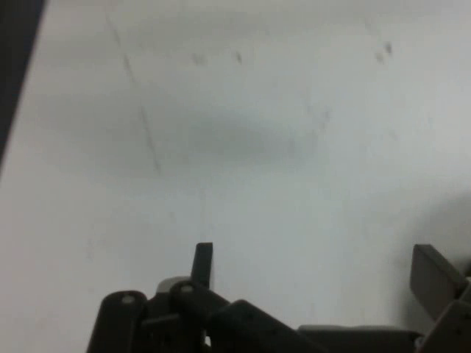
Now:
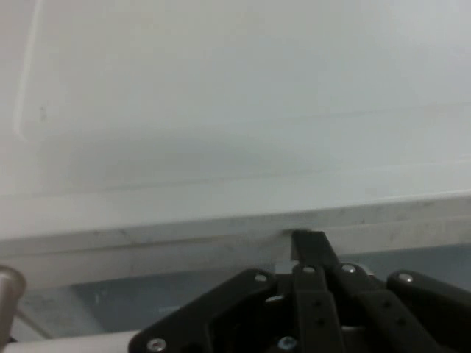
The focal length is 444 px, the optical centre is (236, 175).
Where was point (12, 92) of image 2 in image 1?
out of view
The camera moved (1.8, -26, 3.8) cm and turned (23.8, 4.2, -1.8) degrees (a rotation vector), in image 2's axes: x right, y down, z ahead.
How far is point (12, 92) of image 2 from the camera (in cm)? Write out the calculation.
Match in image 1: out of view, so can't triangulate
Depth ≈ 24.6 cm
